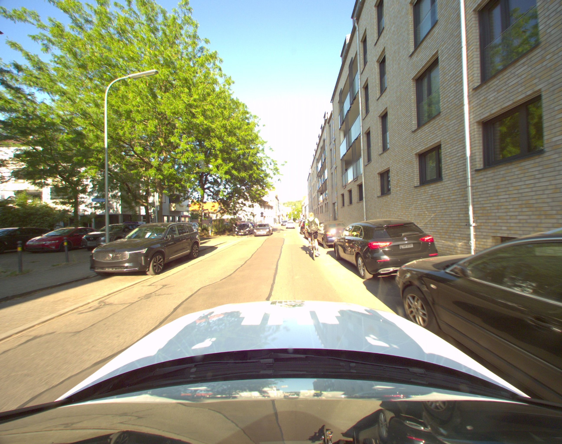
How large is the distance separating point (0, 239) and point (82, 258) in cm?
675

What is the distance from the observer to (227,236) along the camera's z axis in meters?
23.6

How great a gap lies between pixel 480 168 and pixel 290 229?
104 ft

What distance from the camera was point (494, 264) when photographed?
6.29 feet

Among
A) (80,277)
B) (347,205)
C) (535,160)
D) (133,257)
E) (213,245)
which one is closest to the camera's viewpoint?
(535,160)

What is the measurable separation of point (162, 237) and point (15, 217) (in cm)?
2626

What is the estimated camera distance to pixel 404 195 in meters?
9.00

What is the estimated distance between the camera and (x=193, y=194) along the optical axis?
98.6ft

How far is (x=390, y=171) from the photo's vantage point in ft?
32.7

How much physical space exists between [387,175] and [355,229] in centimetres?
618

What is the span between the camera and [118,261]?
254 inches

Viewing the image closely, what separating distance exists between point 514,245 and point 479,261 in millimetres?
364

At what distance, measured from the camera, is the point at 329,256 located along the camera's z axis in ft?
28.5

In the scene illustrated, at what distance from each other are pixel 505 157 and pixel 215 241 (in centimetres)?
1731

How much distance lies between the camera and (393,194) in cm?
985

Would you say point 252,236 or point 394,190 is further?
point 252,236

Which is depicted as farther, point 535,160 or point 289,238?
point 289,238

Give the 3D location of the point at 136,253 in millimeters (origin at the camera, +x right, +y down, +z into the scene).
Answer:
(-4749, 1034, 6742)

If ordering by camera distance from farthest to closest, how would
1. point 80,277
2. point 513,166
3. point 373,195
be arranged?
1. point 373,195
2. point 80,277
3. point 513,166

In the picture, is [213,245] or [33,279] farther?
[213,245]

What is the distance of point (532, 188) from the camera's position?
433cm

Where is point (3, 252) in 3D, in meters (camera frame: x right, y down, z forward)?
(-16.15, 1.79, 12.07)

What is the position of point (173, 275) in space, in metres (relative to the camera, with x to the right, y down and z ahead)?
(-3.68, 1.78, 6.97)
